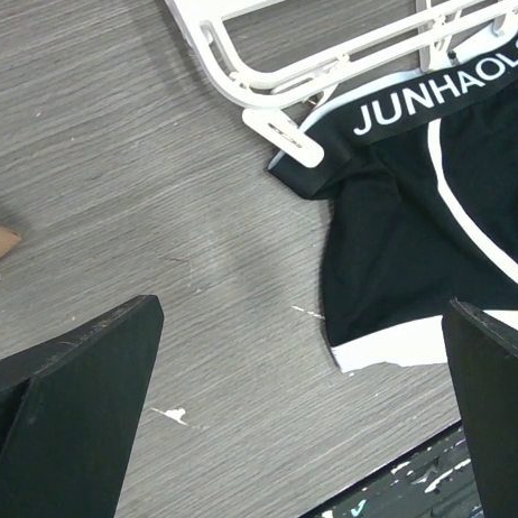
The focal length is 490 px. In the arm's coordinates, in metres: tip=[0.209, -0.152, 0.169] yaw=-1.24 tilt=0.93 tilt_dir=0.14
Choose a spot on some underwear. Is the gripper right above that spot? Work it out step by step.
Underwear: pixel (493, 193)
Going straight down, the gripper lands at: (241, 289)
Gap right in the image ≈ 0.170 m
Gap up in the image ≈ 0.063 m
Image right, in the arm's axes = (cos(yaw), sin(yaw)) = (cos(-1.24), sin(-1.24)) = (0.325, -0.946)
Image up, in the arm's axes = (-sin(yaw), cos(yaw)) = (0.946, 0.325)
Move = gap right × image right + gap up × image up = 0.170 × (0.325, -0.946) + 0.063 × (0.946, 0.325) = (0.115, -0.140) m
Target = tip + move = (0.209, -0.152) + (0.115, -0.140) = (0.324, -0.292) m
Distance to move = √(0.115² + (-0.140)²) = 0.181 m
Lined up (within 0.02 m)? 0.181 ≥ 0.02, so no
